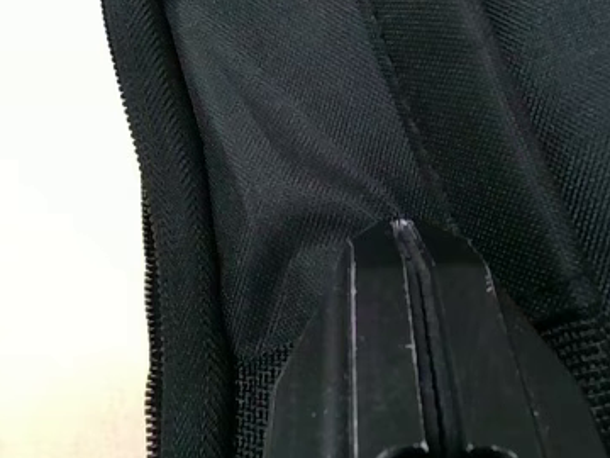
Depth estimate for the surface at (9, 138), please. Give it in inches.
7.1in
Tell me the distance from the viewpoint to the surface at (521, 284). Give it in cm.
9.3cm
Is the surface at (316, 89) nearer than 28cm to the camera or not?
yes
